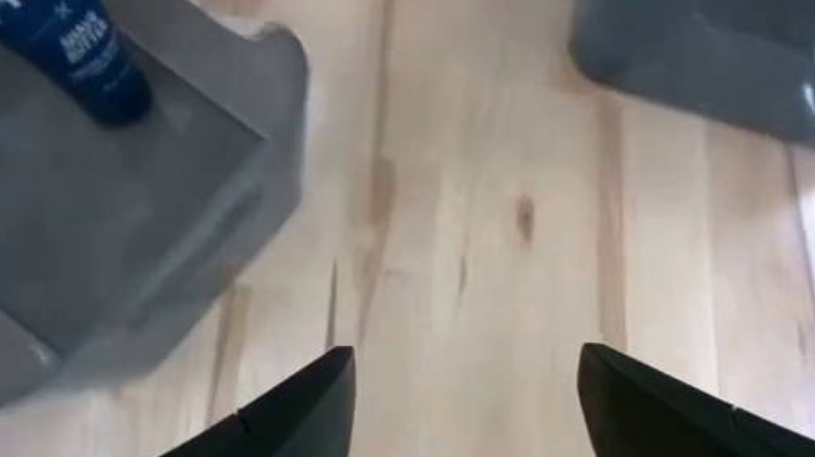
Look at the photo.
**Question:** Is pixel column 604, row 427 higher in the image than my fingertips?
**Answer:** no

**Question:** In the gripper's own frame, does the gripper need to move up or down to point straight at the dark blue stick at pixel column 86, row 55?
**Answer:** up

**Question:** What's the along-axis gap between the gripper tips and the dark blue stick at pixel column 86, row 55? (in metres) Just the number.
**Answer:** 0.103

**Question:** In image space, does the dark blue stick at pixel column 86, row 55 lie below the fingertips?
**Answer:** no

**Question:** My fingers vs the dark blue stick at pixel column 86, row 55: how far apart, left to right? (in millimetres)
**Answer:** left: 131

